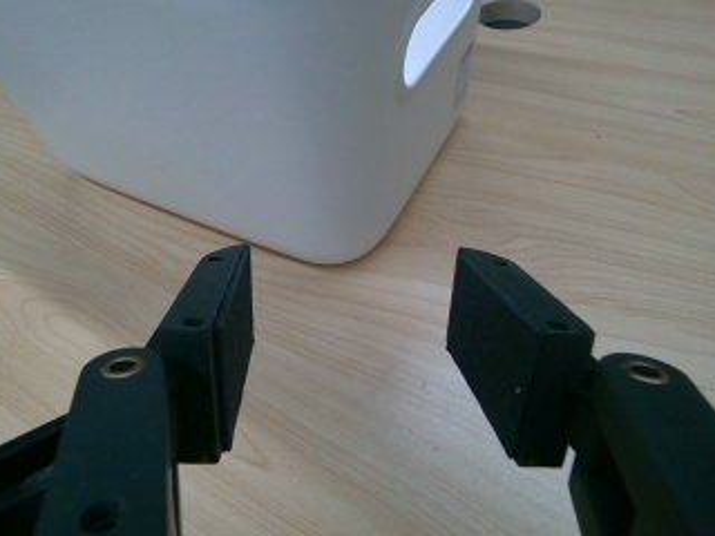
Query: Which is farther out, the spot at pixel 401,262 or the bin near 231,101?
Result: The spot at pixel 401,262.
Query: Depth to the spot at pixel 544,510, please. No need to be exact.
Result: Approx. 0.18 metres.
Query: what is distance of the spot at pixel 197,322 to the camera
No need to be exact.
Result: Approx. 0.07 metres.
